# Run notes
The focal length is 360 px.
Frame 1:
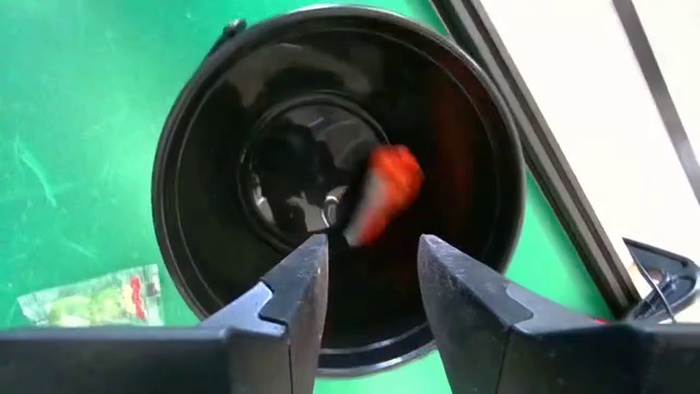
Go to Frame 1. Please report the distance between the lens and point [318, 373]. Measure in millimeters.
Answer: That's 144 millimetres.
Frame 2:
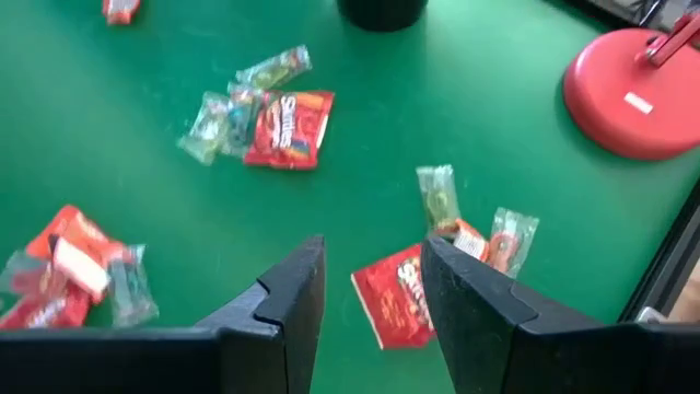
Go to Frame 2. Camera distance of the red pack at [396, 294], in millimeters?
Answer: Maybe 316 millimetres.
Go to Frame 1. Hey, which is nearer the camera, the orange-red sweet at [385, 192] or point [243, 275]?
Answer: Point [243, 275].
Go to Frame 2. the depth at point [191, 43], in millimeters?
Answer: Point [191, 43] sits about 419 millimetres away.
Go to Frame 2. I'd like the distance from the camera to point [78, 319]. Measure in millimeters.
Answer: It's about 305 millimetres away.
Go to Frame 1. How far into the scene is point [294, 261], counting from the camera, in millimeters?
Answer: Estimated at 85 millimetres.
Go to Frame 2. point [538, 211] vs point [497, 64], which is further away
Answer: My answer is point [497, 64].
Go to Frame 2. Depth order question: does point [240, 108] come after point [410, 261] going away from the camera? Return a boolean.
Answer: true
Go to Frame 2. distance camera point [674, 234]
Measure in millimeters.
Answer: Maybe 328 millimetres.
